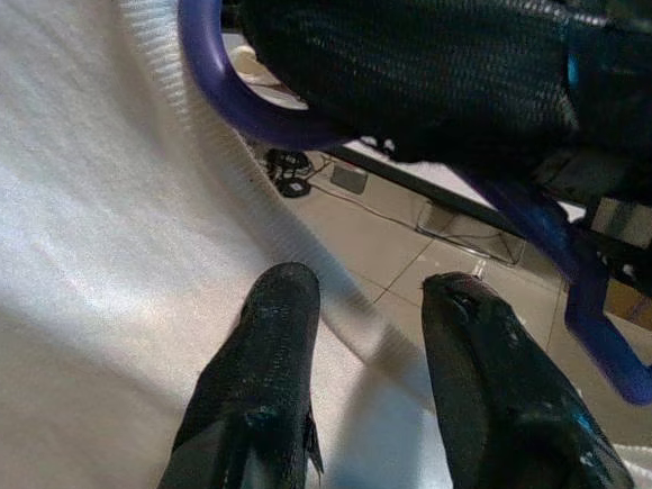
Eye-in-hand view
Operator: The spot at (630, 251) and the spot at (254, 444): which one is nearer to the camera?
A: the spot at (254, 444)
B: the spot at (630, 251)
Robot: A
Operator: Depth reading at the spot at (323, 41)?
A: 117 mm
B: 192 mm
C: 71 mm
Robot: C
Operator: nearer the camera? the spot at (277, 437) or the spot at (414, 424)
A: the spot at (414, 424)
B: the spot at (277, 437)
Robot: B
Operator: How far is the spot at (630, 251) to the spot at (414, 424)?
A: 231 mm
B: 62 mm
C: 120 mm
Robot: B
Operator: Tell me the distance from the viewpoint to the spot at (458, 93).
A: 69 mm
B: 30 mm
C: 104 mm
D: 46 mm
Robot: A
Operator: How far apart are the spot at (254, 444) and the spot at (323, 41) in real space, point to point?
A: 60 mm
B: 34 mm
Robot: A
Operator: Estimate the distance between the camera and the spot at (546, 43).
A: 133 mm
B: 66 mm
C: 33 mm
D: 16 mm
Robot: B
